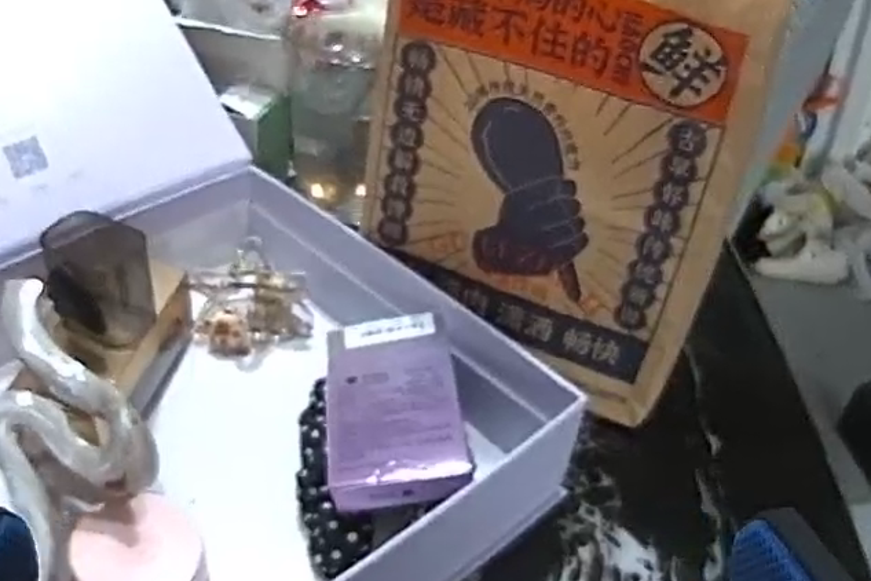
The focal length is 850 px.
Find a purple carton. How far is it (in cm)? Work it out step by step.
Pixel: (398, 444)
Endpoints: (327, 426), (458, 401)
Span in the image = sqrt((458 - 327)^2 + (426 - 401)^2) = 133 px
Actual span: about 5.0 cm
Distance = focal length * actual span / span in the image = 850 * 5.0 / 133 = 32.0 cm
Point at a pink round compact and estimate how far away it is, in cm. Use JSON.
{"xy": [138, 556], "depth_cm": 28.0}
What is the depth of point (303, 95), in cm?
48.4
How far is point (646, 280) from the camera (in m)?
0.336
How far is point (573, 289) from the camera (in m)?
0.356
